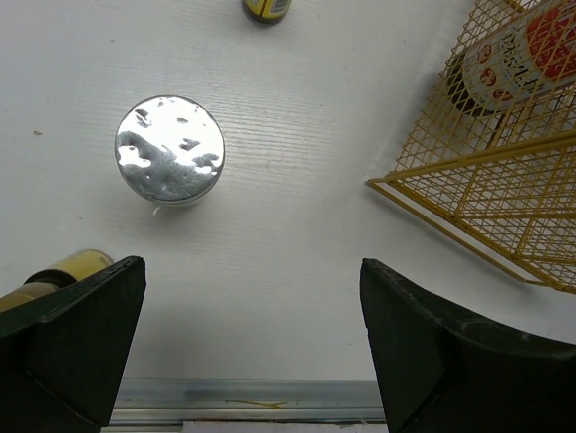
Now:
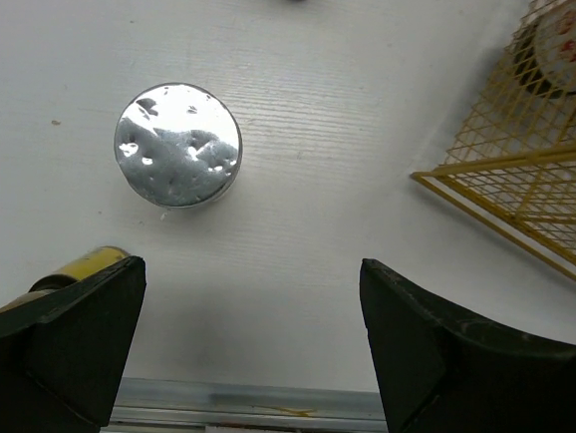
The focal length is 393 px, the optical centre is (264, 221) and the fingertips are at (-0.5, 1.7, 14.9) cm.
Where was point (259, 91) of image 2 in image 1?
[230, 106]
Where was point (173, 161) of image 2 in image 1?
[167, 161]
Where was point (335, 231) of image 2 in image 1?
[302, 233]
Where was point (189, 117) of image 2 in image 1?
[180, 124]
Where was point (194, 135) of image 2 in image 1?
[186, 139]
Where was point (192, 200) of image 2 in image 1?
[184, 195]
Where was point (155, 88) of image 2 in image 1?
[152, 98]
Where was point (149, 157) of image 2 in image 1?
[146, 157]
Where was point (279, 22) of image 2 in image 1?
[247, 45]
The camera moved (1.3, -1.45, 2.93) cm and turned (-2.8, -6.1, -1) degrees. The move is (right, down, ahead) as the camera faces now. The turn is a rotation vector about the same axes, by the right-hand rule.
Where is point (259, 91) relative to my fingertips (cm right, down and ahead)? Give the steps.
Match in image 1: (230, 106)
Lens distortion: small
With the camera's turn undone = (230, 106) rotated by (2.8, 6.1, 1) degrees = (274, 85)
Parallax in x = 274 - 259 = 15 px
Pixels from centre = 274 - 264 = 10 px
Depth = (focal length * move right - pixels from centre * move ahead) / parallax = (393 * 1.3 - 10 * 2.93) / 15 = (510.9 - 29.3) / 15 = 481.6 / 15 = 32.1 cm
Right of the camera = (x - centre x) * depth / focal length = (259 - 264) * 32.1 / 393 = -0.4 cm
Down from the camera = (y - centre y) * depth / focal length = (91 - 221) * 32.1 / 393 = -10.6 cm
From the fingertips = (right, down, depth) - fingertips = (-0.4, -10.6, 32.1) - (-0.5, 1.7, 14.9) = (0.1, -12.3, 17.2) cm
Between the fingers? no
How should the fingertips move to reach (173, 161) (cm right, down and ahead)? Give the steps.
Match in image 1: (167, 161)
Lens distortion: small
With the camera's turn undone = (167, 161) rotated by (2.8, 6.1, 1) degrees = (211, 141)
Parallax in x = 211 - 173 = 38 px
Pixels from centre = 211 - 264 = -53 px
Depth = (focal length * move right - pixels from centre * move ahead) / parallax = (393 * 1.3 - (-53) * 2.93) / 38 = (510.9 - (-155.29)) / 38 = 666.19 / 38 = 17.5 cm
Right of the camera = (x - centre x) * depth / focal length = (173 - 264) * 17.5 / 393 = -4.1 cm
Down from the camera = (y - centre y) * depth / focal length = (161 - 221) * 17.5 / 393 = -2.7 cm
From the fingertips = (right, down, depth) - fingertips = (-4.1, -2.7, 17.5) - (-0.5, 1.7, 14.9) = (-3.6, -4.4, 2.6) cm
Between the fingers? no
